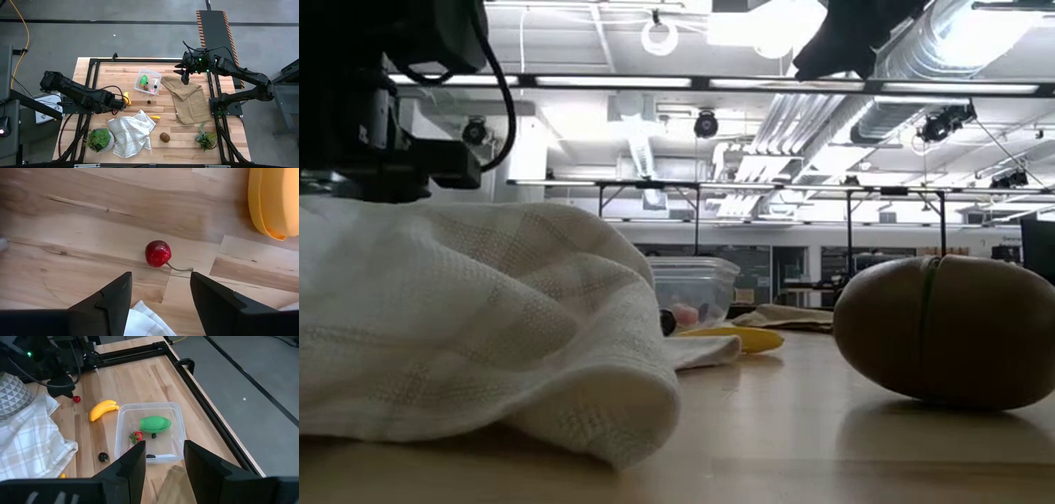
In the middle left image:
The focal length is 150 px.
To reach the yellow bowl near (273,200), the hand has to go right.
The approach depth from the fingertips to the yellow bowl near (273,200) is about 2.0cm.
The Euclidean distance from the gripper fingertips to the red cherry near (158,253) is 3.1cm.
